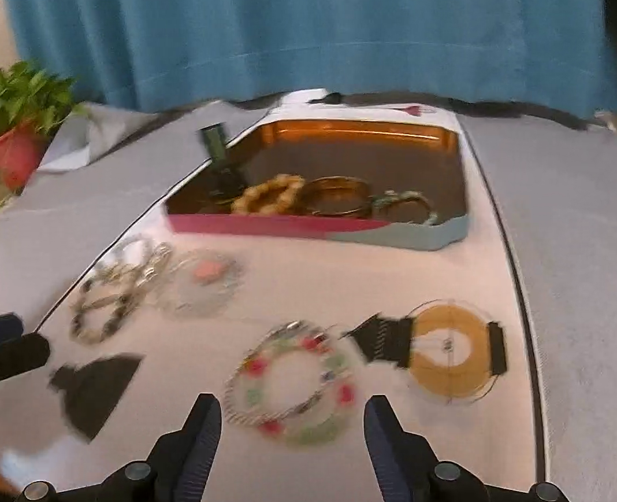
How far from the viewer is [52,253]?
311mm

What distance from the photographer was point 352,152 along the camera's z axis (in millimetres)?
389

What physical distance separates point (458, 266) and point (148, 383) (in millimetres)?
191

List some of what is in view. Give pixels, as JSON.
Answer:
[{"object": "multicoloured bracelet", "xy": [296, 386]}]

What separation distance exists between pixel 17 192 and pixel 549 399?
0.921 metres

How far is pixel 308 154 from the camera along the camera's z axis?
0.401 meters

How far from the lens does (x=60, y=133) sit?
0.584 metres

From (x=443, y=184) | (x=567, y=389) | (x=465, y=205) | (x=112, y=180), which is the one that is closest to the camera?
(x=567, y=389)

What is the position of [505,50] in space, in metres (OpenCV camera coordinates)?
(0.294, -0.314, 0.415)

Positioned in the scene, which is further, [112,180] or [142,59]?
[142,59]

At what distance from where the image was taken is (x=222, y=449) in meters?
0.129

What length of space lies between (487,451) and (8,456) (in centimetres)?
24.8

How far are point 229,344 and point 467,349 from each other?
0.398ft

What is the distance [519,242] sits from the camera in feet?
0.730

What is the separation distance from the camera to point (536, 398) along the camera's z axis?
0.127 m

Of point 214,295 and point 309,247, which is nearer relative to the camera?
point 214,295

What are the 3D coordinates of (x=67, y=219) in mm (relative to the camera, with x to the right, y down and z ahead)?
(-304, -52, 380)

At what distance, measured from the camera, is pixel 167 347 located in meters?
0.181
